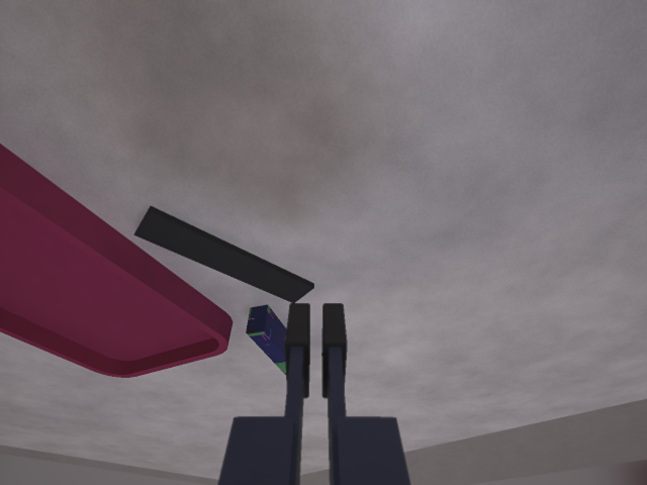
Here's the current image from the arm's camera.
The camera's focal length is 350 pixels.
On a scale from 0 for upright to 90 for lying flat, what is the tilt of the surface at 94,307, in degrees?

90

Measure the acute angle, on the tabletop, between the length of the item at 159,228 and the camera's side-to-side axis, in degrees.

38

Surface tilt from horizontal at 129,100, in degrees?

0

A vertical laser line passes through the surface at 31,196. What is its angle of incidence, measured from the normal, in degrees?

90

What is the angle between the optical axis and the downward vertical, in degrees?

47

